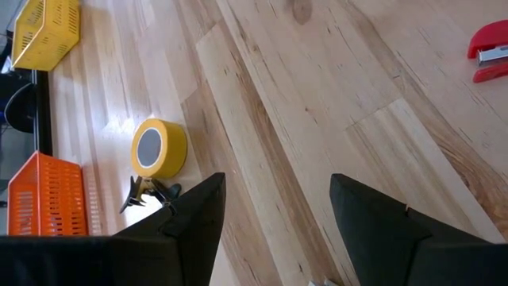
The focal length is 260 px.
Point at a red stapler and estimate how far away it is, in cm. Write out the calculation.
Pixel: (489, 40)
Edge pixels: (487, 25), (487, 79)
Size in the image = 79 - 25 = 54 px
True size ≈ 2.8 cm
Depth = focal length * true size / size in the image = 260 * 2.8 / 54 = 13.5 cm
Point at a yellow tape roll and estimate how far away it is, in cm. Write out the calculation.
Pixel: (159, 143)
Edge pixels: (153, 177), (164, 121)
Size in the image = sqrt((164 - 153)^2 + (177 - 121)^2) = 57 px
True size ≈ 5.5 cm
Depth = focal length * true size / size in the image = 260 * 5.5 / 57 = 25.1 cm
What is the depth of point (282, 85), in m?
0.213
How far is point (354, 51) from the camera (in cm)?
18.3
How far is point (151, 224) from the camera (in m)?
0.065
